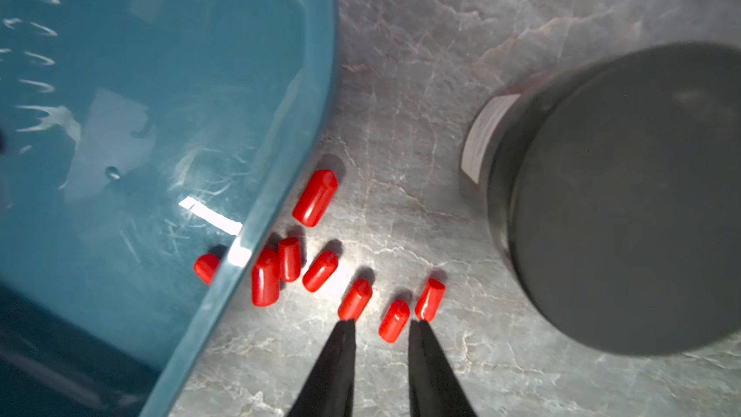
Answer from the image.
Horizontal alignment with the black round canister at (652, 199) requires moving which way, left or right?
Right.
